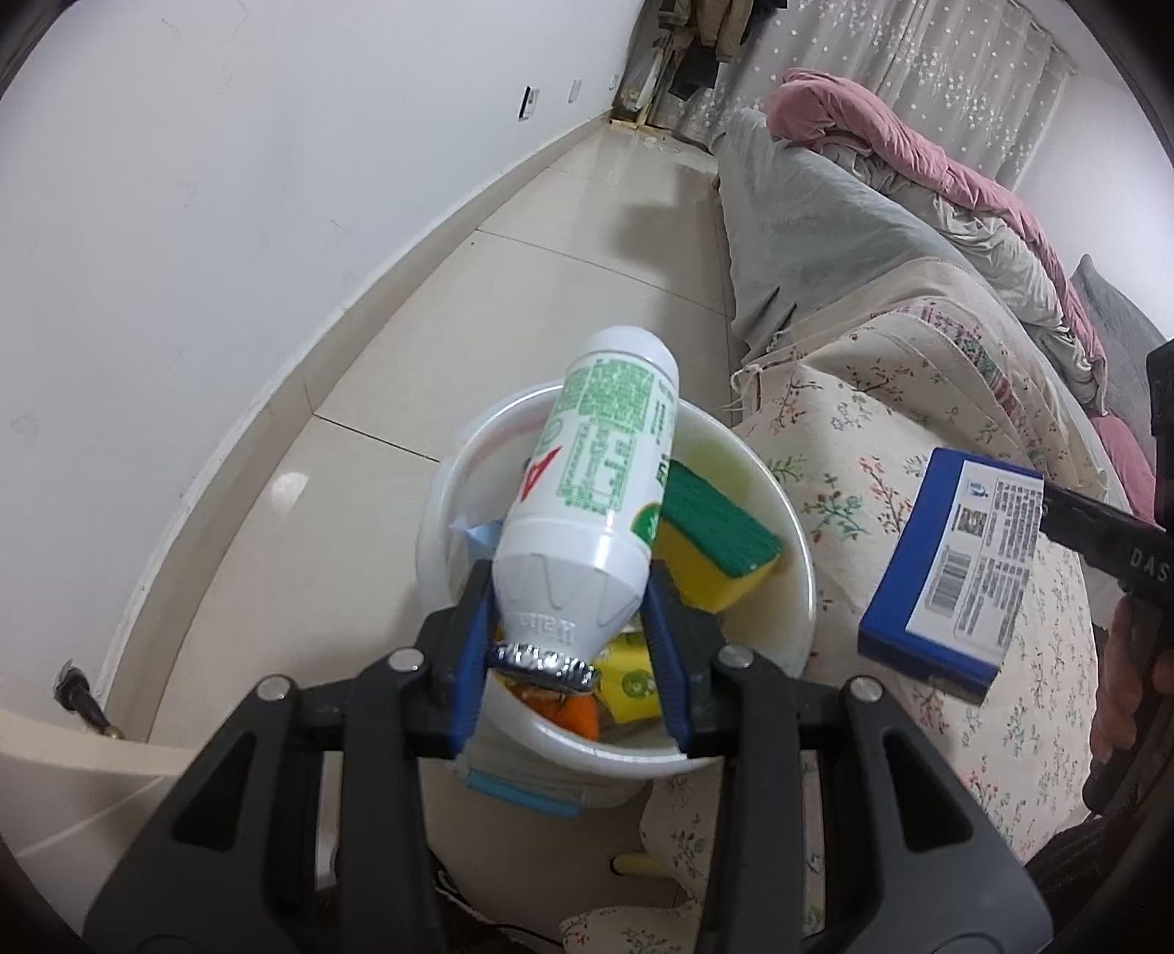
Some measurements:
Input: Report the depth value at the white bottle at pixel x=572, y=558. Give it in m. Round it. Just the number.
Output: 0.10
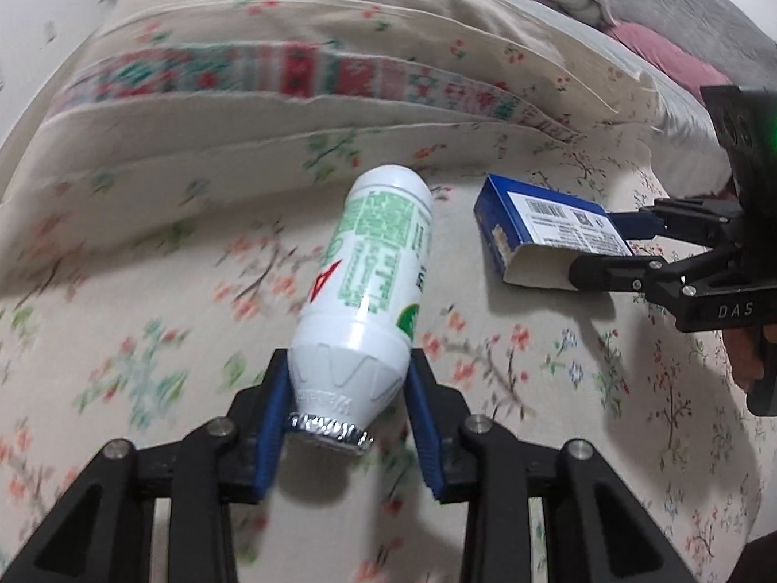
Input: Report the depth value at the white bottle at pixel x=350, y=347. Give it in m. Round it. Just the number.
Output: 0.10
